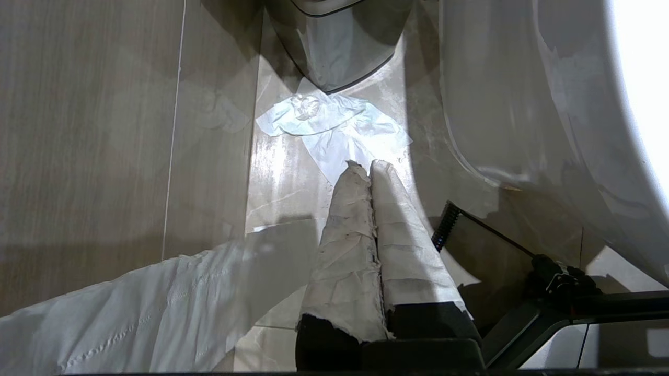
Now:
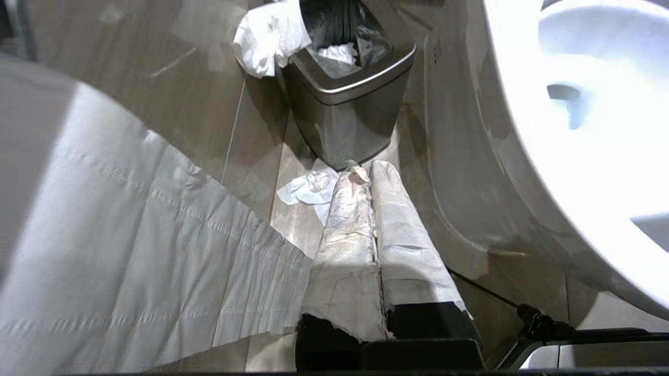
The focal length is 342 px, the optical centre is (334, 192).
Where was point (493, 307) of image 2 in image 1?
[501, 248]
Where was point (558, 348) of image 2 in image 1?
[586, 327]
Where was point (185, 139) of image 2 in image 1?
[91, 93]
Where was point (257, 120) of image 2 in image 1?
[217, 34]
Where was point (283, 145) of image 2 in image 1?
[259, 59]
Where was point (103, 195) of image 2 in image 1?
out of view
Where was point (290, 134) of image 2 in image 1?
[267, 43]
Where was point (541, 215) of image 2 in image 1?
[623, 208]
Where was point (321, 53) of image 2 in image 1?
out of view
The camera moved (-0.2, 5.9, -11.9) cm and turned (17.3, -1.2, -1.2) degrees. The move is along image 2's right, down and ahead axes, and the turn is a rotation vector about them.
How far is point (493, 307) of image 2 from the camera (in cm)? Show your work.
In image 1: (501, 248)
Lens distortion: small
With the camera's turn undone = (501, 248) rotated by (-17.3, 1.2, 1.2) degrees = (526, 369)
Shift in y = 369 − 307 = 62 px
Pixels from centre = 369 − 192 = 177 px
Depth = (focal length × move down − pixels from centre × move ahead) ÷ shift = (342 × 5.9 − 177 × (-11.9)) ÷ 62 = (2017.8 − (-2106.3)) ÷ 62 = 4124.1 ÷ 62 = 66.5 cm
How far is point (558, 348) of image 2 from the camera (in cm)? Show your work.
In image 1: (586, 327)
Lens distortion: small
With the camera's turn undone = (586, 327) rotated by (-17.3, 1.2, 1.2) degrees = (645, 479)
Shift in y = 479 − 348 = 131 px
Pixels from centre = 479 − 192 = 287 px
Depth = (focal length × move down − pixels from centre × move ahead) ÷ shift = (342 × 5.9 − 287 × (-11.9)) ÷ 131 = (2017.8 − (-3415.3)) ÷ 131 = 5433.1 ÷ 131 = 41.5 cm
